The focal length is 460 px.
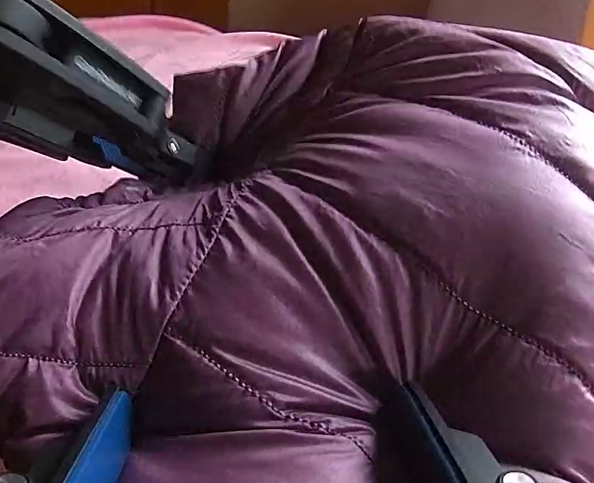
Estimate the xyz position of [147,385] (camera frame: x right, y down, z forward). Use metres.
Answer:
(-0.037, 0.036, 0.103)

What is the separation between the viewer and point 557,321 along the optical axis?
0.331 feet

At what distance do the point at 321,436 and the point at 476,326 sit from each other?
49mm

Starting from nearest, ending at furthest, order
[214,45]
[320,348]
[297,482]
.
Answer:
[297,482] → [320,348] → [214,45]

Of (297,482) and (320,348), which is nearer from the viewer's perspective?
(297,482)

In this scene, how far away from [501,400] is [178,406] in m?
0.080

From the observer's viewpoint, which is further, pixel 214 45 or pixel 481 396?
pixel 214 45

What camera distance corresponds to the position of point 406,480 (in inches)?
3.55

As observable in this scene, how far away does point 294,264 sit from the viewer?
0.115 metres

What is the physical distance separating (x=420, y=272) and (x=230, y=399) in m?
0.058

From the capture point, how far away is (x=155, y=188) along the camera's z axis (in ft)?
0.554

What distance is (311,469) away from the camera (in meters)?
0.087

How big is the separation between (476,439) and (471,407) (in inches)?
0.75

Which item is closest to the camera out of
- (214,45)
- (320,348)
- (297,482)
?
(297,482)

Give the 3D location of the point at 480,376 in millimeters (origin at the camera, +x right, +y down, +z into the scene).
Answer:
(48, 33, 105)

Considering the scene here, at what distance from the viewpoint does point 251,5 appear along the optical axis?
1399 millimetres

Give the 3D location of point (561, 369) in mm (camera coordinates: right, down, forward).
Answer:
(67, 30, 96)

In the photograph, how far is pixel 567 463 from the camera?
3.41 inches

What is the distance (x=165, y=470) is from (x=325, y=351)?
0.155 feet

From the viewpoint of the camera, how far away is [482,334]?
10.8cm

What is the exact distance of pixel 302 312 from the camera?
109 mm

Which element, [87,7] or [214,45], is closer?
[214,45]

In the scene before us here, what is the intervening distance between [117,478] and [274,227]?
0.246ft
